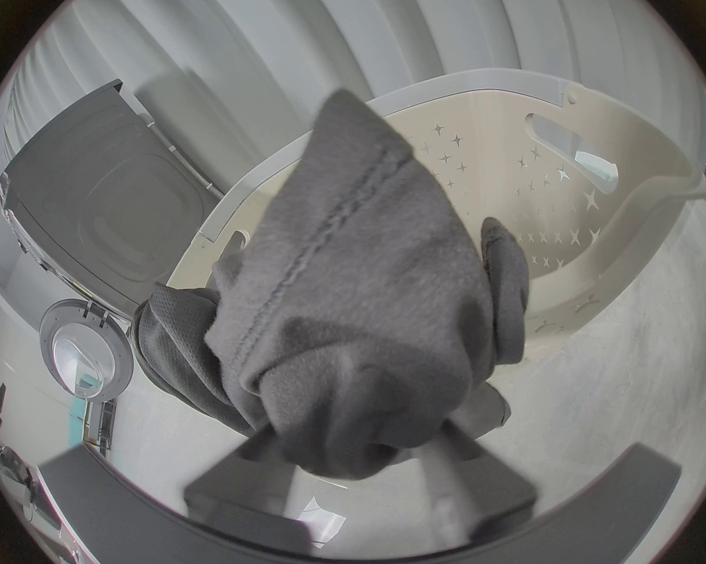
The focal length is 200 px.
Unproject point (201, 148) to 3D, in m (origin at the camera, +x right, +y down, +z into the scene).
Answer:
(-0.449, -0.400, 0.442)

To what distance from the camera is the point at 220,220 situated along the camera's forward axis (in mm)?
229

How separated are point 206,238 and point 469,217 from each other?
14.42 inches

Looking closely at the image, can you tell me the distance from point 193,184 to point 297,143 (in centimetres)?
40.3

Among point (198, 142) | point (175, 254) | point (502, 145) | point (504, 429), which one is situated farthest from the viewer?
point (198, 142)

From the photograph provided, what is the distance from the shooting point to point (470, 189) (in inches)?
9.55

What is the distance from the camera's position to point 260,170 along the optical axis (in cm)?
25.0

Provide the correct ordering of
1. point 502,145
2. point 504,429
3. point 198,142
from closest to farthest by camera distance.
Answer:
point 502,145 < point 504,429 < point 198,142

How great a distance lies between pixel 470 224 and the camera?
28.8 cm

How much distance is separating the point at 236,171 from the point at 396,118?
56.4cm

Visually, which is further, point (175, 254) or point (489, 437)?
point (175, 254)

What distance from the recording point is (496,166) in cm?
19.4

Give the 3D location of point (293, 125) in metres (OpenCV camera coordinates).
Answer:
(-0.165, -0.430, 0.458)

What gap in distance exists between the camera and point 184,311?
0.254 feet

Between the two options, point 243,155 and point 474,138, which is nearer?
point 474,138

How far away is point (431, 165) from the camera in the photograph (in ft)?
0.749

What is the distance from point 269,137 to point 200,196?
243 millimetres

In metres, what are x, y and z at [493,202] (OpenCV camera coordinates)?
(0.198, -0.114, 0.238)

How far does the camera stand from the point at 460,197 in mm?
256

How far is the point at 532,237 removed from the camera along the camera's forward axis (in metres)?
0.188

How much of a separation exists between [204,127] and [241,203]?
1.551 feet

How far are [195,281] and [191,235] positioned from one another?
33.7 cm

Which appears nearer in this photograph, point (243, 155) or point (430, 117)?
point (430, 117)
